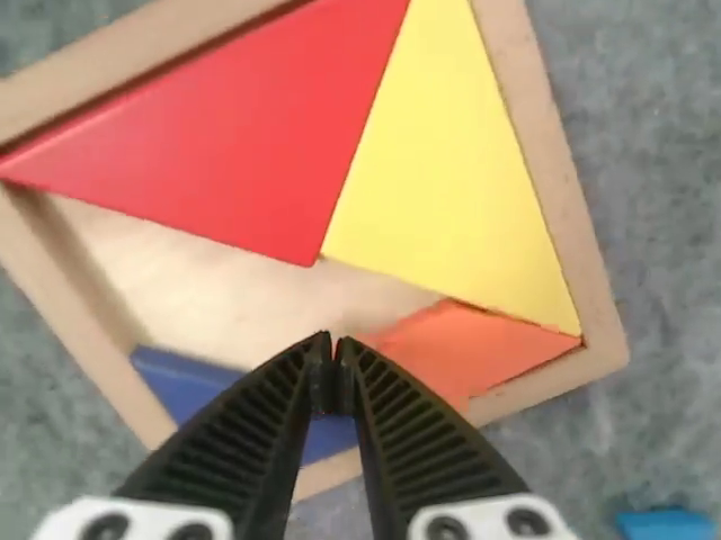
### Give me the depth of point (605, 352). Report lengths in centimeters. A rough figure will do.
Approximately 14 centimeters.

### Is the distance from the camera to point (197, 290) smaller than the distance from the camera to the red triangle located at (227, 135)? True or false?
false

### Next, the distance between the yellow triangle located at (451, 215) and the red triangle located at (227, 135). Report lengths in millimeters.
roughly 53 millimeters

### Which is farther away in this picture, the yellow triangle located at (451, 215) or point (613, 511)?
Point (613, 511), it's more distant.

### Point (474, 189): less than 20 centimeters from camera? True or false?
true

